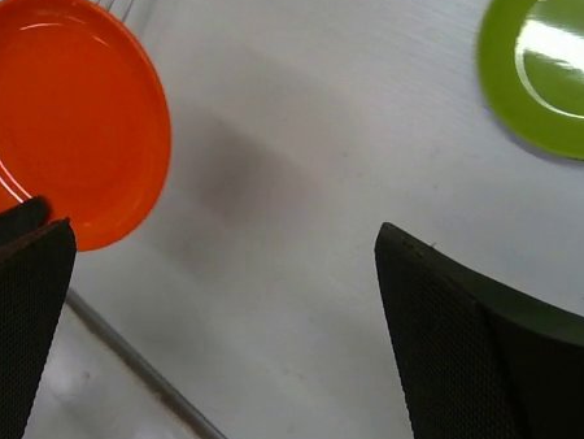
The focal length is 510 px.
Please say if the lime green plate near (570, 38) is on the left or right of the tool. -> Right.
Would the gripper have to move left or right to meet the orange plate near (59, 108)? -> Left.
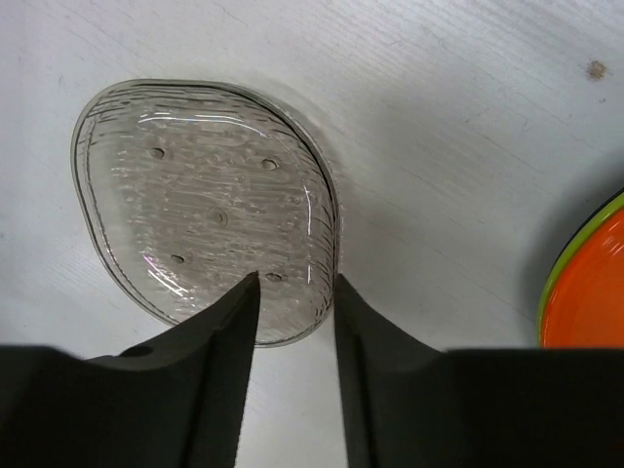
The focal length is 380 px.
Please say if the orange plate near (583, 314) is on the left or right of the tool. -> Right.
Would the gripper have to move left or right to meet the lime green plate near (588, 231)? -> Right.
